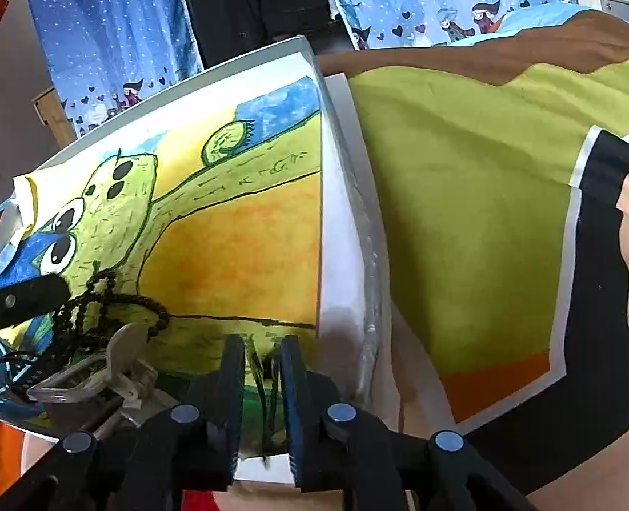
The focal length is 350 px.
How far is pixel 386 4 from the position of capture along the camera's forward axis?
26.85 inches

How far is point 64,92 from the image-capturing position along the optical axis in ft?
2.975

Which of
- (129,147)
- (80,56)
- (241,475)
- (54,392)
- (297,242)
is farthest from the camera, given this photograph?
(80,56)

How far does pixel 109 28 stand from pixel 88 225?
3.175 feet

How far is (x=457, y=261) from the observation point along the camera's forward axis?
0.152 m

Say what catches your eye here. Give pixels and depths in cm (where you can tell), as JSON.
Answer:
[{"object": "thin dark strand", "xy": [264, 390]}, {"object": "clear hair clip", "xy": [95, 373]}, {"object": "tray", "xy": [358, 213], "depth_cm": 12.9}, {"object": "beads", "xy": [112, 301], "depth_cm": 18.7}]

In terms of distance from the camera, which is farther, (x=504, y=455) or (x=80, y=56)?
(x=80, y=56)

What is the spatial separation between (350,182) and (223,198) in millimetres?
94

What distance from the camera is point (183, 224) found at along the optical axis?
0.666 ft

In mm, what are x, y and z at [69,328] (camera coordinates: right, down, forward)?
(-153, 48, 180)

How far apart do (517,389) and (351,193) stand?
0.110 meters

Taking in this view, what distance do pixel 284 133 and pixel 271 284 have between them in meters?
0.104

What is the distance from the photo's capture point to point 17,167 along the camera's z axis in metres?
1.570

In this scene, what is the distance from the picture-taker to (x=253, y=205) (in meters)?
0.191

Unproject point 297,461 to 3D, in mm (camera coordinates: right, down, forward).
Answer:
(-2, 45, 67)

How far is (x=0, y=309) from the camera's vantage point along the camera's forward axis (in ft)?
0.361

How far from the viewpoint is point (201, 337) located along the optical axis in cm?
15.9
